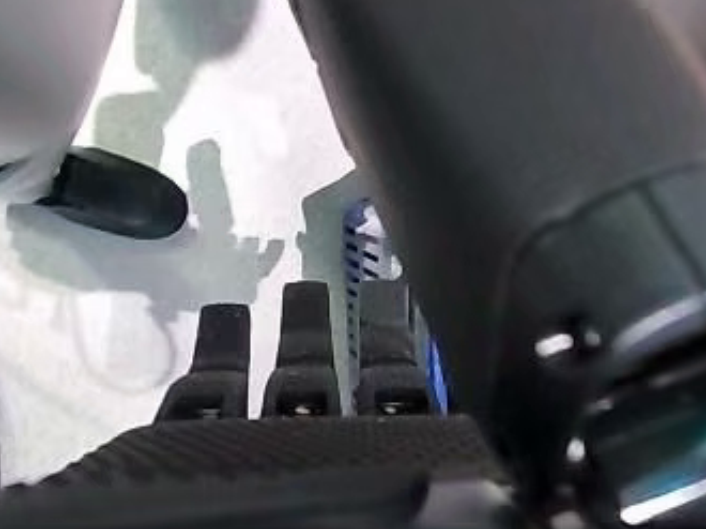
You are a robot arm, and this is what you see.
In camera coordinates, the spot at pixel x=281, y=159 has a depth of 64.6 centimeters.
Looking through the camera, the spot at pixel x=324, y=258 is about 67.2 centimeters away.
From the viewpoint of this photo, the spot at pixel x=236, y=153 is 63.4 centimeters away.
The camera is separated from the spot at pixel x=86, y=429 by 63.4 centimeters.
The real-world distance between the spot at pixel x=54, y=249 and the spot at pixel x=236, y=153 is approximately 18.8 centimeters.
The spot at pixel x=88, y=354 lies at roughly 62.5 centimeters from the camera.
